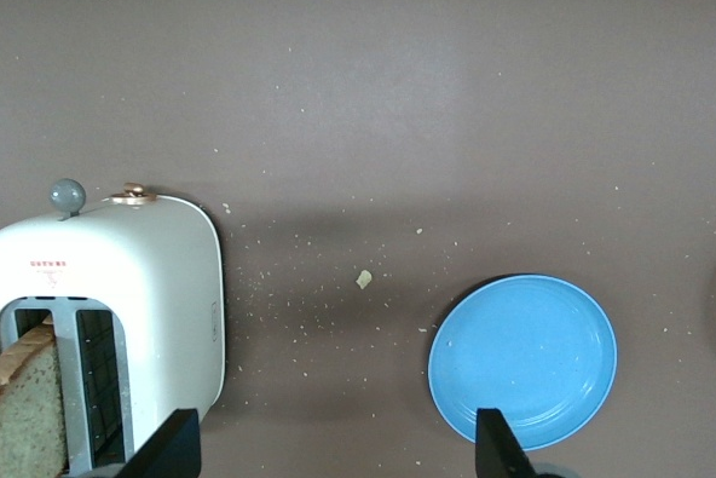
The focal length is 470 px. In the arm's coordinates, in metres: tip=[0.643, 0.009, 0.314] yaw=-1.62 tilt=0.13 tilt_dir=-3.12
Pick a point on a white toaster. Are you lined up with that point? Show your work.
White toaster: at (110, 286)
Going straight down, the gripper lands at: (355, 234)
Error right in the image: about -0.163 m
Error up in the image: about 0.002 m
Image right, in the arm's axes = (cos(yaw), sin(yaw)) = (cos(-1.62), sin(-1.62)) = (-0.049, -0.999)
Image up, in the arm's axes = (-sin(yaw), cos(yaw)) = (0.999, -0.049)
Move = error right * image right + error up * image up = -0.163 * (-0.049, -0.999) + 0.002 * (0.999, -0.049) = (0.010, 0.163) m
Target = tip + move = (0.643, 0.009) + (0.010, 0.163) = (0.653, 0.172) m
Length of the move = sqrt(0.010^2 + 0.163^2) = 0.163 m
Lined up (within 0.02 m)? 0.163 >= 0.02, so no
